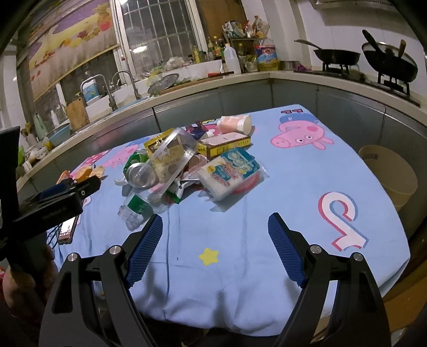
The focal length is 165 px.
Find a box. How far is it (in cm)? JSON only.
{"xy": [224, 143], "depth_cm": 34.2}
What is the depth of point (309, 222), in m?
0.206
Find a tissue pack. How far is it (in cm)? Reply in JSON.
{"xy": [229, 171], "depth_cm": 27.3}
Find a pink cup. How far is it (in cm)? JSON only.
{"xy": [235, 124], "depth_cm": 41.3}
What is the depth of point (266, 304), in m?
0.137
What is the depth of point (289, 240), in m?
0.079
